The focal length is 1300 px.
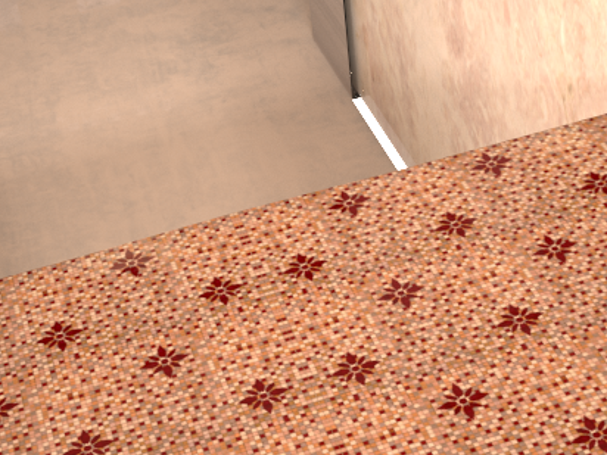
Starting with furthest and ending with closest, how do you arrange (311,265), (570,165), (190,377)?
(570,165) > (311,265) > (190,377)

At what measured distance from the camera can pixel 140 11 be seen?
482 inches

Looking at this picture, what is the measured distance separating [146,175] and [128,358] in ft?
19.7

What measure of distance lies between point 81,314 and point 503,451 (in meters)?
1.55

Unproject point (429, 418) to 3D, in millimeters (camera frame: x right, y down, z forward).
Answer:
(383, 583, 3931)

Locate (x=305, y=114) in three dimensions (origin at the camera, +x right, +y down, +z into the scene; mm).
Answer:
(18, -922, 10624)

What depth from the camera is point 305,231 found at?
4691 mm

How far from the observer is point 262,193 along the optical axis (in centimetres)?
985

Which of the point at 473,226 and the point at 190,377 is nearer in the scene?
the point at 190,377

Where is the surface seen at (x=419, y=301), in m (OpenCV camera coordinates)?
(0.39, 0.25, 4.35)

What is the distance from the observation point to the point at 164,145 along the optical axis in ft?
34.4

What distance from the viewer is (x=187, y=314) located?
174 inches

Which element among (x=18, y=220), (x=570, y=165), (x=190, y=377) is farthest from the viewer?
(x=18, y=220)

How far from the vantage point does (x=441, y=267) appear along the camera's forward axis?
14.7 feet

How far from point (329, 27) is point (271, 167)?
146 centimetres

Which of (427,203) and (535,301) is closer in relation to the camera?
(535,301)

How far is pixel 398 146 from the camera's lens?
32.8ft

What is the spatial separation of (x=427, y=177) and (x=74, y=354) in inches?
58.3

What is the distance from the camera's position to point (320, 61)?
11236 millimetres

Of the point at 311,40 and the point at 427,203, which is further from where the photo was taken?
the point at 311,40

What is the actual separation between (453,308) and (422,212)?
1.72 ft

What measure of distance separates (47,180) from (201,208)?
1358 mm

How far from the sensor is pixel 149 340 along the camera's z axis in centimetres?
433
